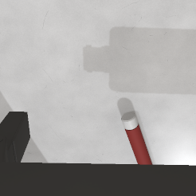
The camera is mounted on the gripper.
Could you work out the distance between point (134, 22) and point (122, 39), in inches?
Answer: 0.7in.
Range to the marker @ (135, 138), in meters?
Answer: 0.298m.
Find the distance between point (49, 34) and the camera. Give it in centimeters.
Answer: 26.1cm.
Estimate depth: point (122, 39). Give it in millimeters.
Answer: 259mm.
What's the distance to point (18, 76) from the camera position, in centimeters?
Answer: 28.5cm.
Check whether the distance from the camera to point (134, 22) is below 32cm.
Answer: Yes.
